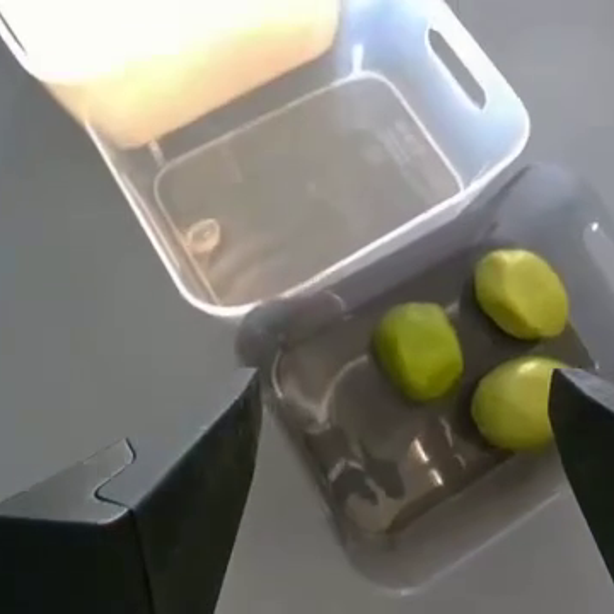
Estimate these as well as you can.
fingers to the lime at (519, 287) how far
Answer: Approximately 21.4 cm.
